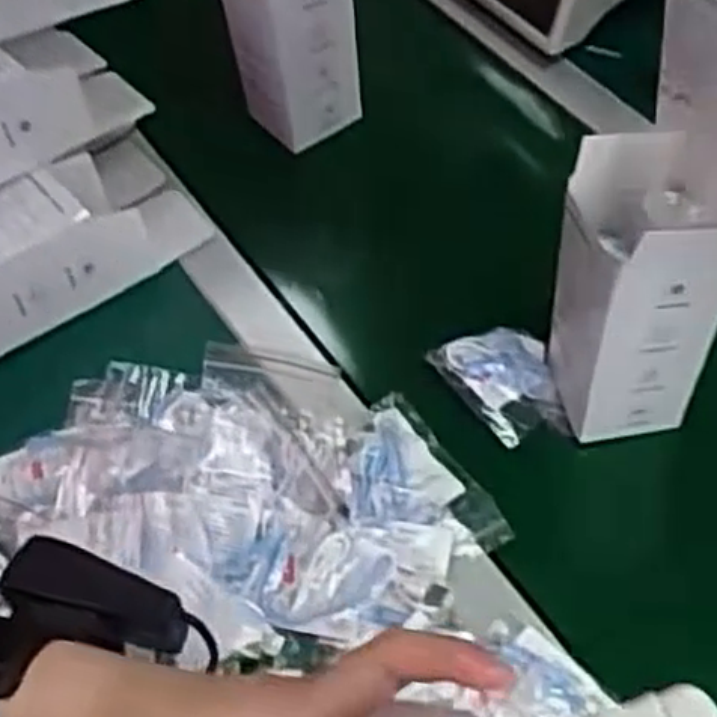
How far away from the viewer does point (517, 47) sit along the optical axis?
913mm

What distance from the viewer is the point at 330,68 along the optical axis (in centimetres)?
83.9

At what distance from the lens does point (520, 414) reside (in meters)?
0.693

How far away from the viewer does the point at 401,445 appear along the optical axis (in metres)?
0.690

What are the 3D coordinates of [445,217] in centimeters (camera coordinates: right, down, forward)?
(7.6, -12.4, 91.8)

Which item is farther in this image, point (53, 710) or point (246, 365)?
point (246, 365)

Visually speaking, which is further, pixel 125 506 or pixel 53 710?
pixel 125 506

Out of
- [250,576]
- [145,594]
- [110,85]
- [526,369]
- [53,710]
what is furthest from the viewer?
[110,85]

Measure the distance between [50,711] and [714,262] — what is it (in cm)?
39.3

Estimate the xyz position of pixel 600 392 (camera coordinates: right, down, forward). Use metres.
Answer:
(0.151, 0.021, 0.655)

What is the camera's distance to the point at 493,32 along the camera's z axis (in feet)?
3.052

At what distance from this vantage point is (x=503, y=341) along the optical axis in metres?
0.715

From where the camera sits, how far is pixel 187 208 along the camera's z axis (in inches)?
32.61

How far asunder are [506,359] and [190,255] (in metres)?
0.255

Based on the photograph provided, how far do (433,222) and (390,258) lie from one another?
54 mm

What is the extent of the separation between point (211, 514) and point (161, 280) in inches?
8.84

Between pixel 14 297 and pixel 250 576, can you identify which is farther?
pixel 14 297

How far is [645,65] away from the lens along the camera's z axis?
90.9 centimetres

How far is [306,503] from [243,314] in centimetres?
18.0

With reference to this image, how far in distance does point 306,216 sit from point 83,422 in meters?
0.338

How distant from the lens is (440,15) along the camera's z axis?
38.99 inches

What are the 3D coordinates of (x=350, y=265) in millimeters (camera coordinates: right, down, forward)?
(-7, -85, 963)

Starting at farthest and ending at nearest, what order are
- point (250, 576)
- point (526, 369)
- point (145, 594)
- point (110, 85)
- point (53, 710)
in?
point (110, 85) > point (526, 369) > point (250, 576) > point (145, 594) > point (53, 710)
